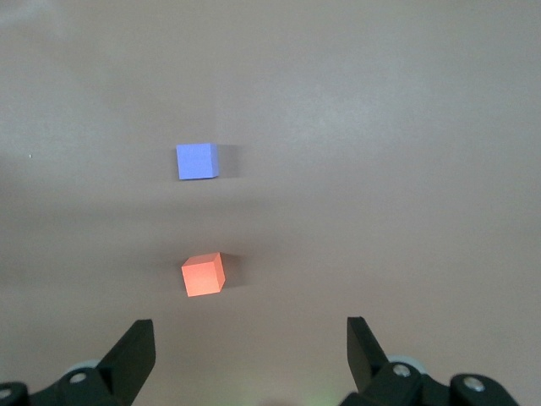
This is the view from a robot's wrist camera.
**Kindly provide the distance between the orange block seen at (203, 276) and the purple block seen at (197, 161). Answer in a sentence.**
Measured in 3D, the distance from the orange block seen at (203, 276) to the purple block seen at (197, 161) is 20.9 centimetres.

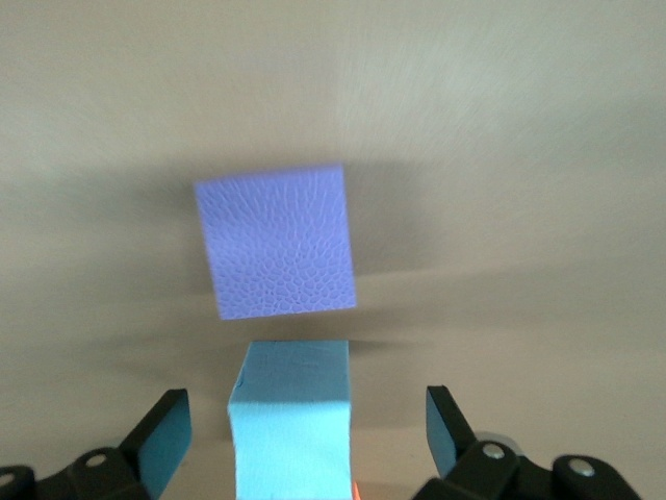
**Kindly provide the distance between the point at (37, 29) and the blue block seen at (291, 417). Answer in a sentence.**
Measured in 3D, the distance from the point at (37, 29) to the blue block seen at (291, 417) is 21.9 centimetres.

